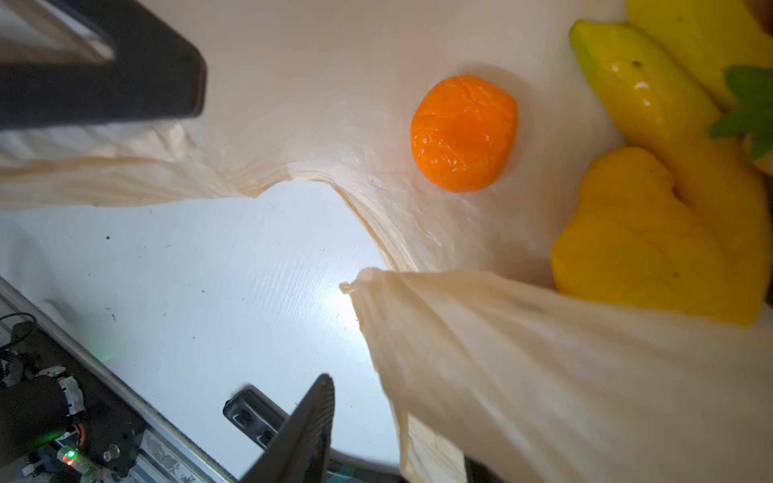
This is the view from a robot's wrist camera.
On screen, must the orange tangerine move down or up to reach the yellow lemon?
down
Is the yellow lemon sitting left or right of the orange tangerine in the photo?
right
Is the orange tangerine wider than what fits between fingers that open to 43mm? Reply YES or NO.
YES.
